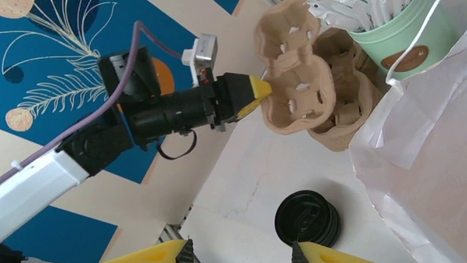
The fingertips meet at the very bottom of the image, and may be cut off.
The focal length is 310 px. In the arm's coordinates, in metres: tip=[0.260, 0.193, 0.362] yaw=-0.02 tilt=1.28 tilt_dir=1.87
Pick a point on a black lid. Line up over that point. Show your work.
Black lid: pixel (307, 217)
Where the gripper would land: below the picture
Gap right in the picture ≈ -0.179 m
Gap up in the picture ≈ 0.174 m
Picture right, in the arm's axes = (cos(yaw), sin(yaw)) = (cos(-0.02), sin(-0.02)) = (1.000, -0.020)
Picture up, in the arm's axes = (-sin(yaw), cos(yaw)) = (0.020, 1.000)
Move = gap right * picture right + gap up * picture up = -0.179 * (1.000, -0.020) + 0.174 * (0.020, 1.000) = (-0.176, 0.178) m
Target = tip + move = (0.260, 0.193) + (-0.176, 0.178) = (0.084, 0.371) m
Distance to move = sqrt((-0.176)^2 + 0.178^2) = 0.250 m
Already lined up (within 0.02 m)? 0.250 >= 0.02, so no
